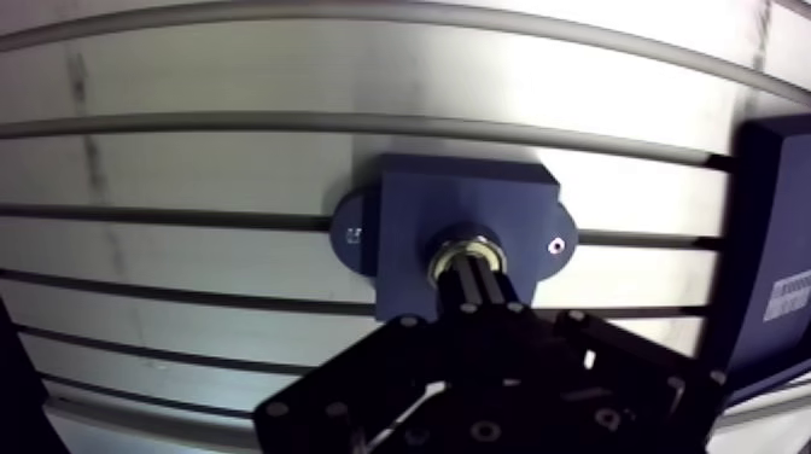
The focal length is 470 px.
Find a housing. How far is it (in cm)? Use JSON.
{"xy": [410, 217], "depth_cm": 19.0}
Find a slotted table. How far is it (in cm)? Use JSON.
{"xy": [182, 158], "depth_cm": 20.2}
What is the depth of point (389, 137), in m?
0.199
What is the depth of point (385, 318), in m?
0.213
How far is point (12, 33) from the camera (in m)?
0.168
